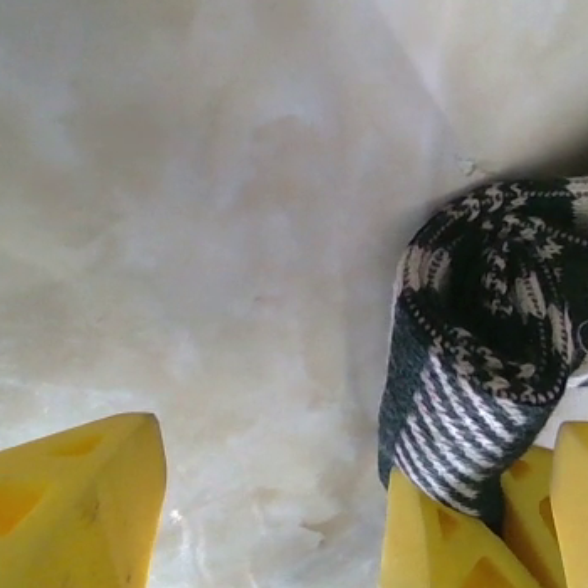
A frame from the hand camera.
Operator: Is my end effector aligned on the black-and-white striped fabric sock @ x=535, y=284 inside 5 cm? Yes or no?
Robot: Yes
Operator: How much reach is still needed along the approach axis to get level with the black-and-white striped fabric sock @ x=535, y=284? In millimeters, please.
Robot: I'd say 33 mm.
